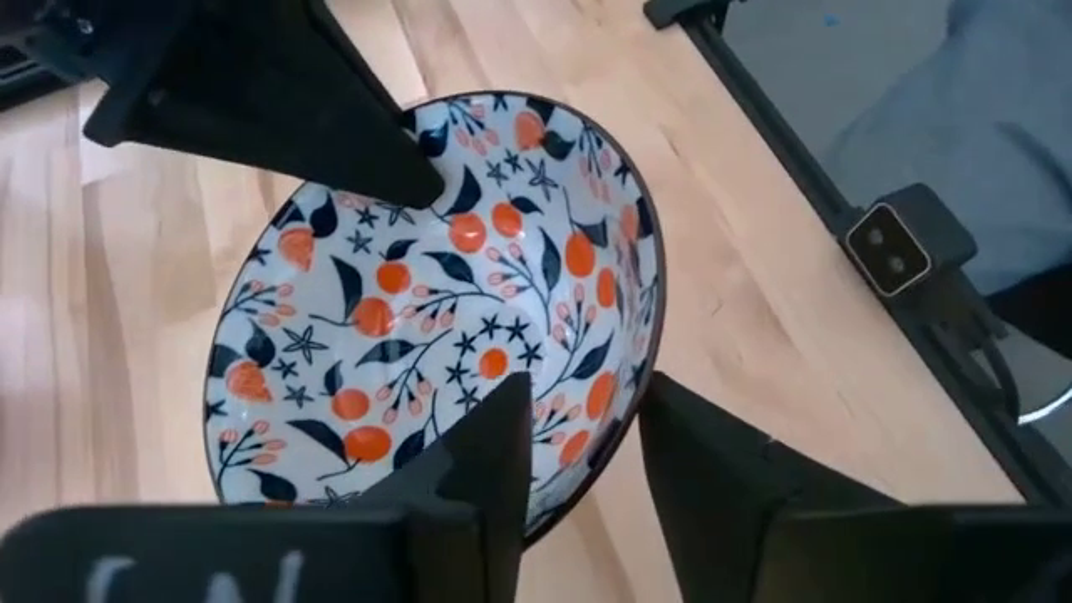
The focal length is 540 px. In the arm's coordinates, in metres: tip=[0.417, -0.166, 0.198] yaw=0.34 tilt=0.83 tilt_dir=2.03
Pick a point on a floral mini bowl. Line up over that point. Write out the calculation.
Floral mini bowl: at (396, 302)
Going straight down, the gripper lands at: (612, 512)
Offset right in the picture ≈ -0.060 m
Offset up in the picture ≈ 0.046 m
Picture right, in the arm's axes = (cos(yaw), sin(yaw)) = (cos(0.34), sin(0.34)) = (0.943, 0.333)
Picture up, in the arm's axes = (-sin(yaw), cos(yaw)) = (-0.333, 0.943)
Move = offset right × picture right + offset up × picture up = -0.060 × (0.943, 0.333) + 0.046 × (-0.333, 0.943) = (-0.072, 0.023) m
Target = tip + move = (0.417, -0.166) + (-0.072, 0.023) = (0.345, -0.143) m
Distance to move = √((-0.072)² + 0.023²) = 0.076 m
Lined up already (within 0.02 m)? 0.076 ≥ 0.02, so no
